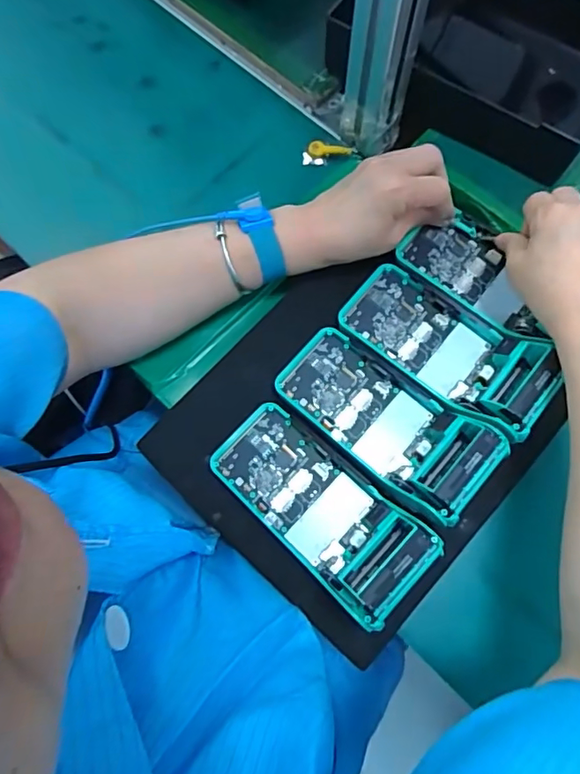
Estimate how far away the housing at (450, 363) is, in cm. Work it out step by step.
Edges: (351, 297), (550, 402)
True span ≈ 18.1 cm
Span in pixels = √((550 - 351)² + (402 - 297)²) = 225 px
Focal length ≈ 530 px
Distance from the camera = focal length · true span / span in pixels = 530 · 18.1 / 225 = 42.6 cm
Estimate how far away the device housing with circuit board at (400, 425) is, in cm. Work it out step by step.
Edges: (287, 365), (482, 486)
True span ≈ 18.2 cm
Span in pixels = √((482 - 287)² + (486 - 365)²) = 229 px
Distance from the camera = focal length · true span / span in pixels = 530 · 18.2 / 229 = 42.1 cm
